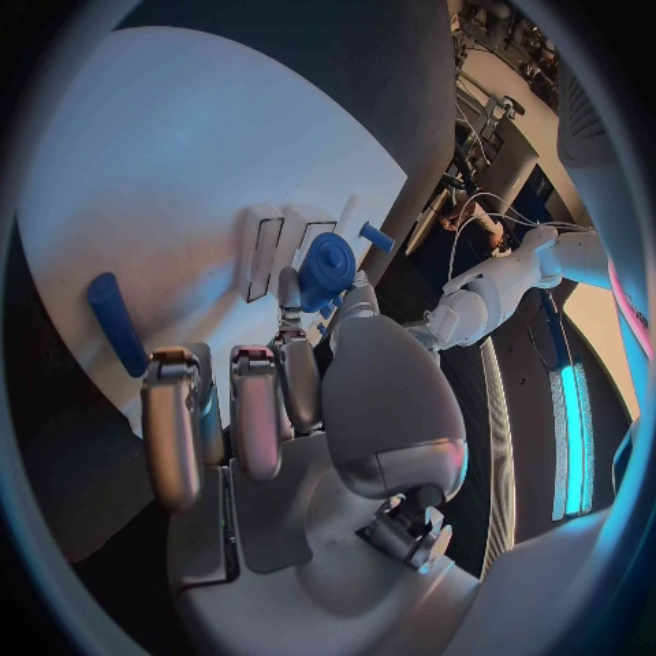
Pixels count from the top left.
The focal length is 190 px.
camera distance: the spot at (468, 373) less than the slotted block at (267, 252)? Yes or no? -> No.
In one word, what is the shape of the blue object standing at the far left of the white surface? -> Cylindrical
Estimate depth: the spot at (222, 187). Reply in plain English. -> It's about 7.0 cm away.
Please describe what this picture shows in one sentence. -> A robotic hand with metallic fingers holds a blue round object over a white surface with other blue and white pieces, while a white robotic arm is visible to the right.
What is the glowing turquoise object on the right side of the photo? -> It is a bright strip of light.
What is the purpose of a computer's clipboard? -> The clipboard temporarily stores copied or cut data so that it can be pasted elsewhere.
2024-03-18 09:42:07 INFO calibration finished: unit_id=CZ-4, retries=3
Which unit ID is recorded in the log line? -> The unit ID is CZ-4.
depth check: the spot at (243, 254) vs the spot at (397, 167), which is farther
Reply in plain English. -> That would be the spot at (397, 167).
